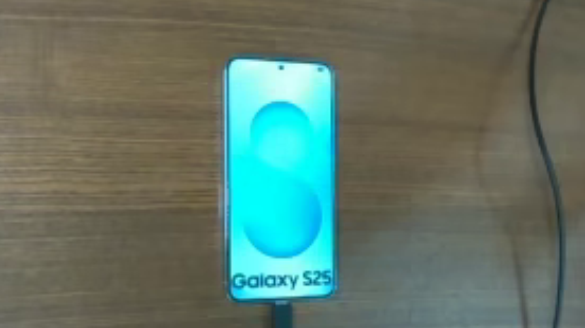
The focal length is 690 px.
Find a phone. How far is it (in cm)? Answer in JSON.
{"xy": [278, 89], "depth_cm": 41.9}
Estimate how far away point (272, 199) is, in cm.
41.6
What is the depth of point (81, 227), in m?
0.383
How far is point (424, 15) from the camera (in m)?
0.469
